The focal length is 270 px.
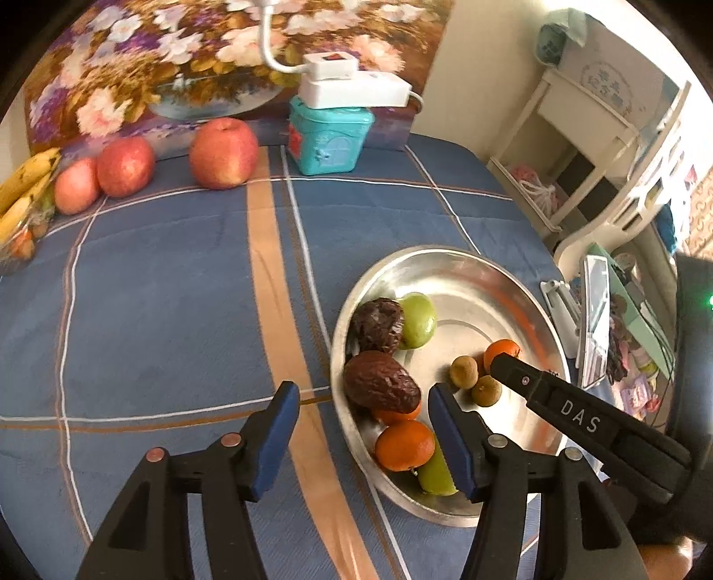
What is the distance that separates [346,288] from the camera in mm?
217

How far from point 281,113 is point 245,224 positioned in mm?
174

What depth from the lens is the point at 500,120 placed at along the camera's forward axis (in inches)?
15.59

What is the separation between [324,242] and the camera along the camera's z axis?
23.0 cm

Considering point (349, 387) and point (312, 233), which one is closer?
point (349, 387)

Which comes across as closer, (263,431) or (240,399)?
(263,431)

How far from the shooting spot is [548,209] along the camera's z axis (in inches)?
16.35

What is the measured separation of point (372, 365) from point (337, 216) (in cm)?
16.6

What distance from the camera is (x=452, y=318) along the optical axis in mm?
238

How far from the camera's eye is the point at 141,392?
0.14 m

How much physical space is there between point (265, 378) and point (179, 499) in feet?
0.40

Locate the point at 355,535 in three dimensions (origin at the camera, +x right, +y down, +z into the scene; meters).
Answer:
(-0.003, 0.146, 0.137)

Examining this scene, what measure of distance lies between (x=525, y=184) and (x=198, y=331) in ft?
1.88

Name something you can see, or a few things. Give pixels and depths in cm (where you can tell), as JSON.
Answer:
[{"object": "date", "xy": [381, 386], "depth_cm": 13.6}, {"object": "teal house-shaped box", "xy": [330, 134], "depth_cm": 23.5}, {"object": "white power strip", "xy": [352, 87], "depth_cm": 20.0}, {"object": "floral painting", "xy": [178, 67]}]

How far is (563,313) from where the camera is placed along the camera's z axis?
0.29 metres

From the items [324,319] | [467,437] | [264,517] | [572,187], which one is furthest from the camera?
[572,187]

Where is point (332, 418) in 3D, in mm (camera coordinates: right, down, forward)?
(-19, 70, 172)

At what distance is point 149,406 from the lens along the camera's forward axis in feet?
0.45
